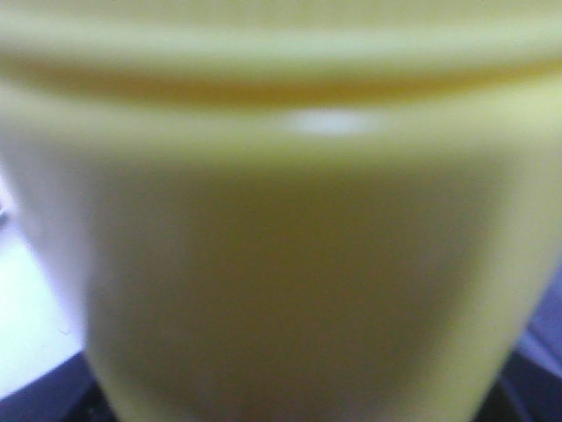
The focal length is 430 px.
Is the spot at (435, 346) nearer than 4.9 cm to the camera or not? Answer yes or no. no
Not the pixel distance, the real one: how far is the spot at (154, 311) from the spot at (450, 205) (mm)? 100
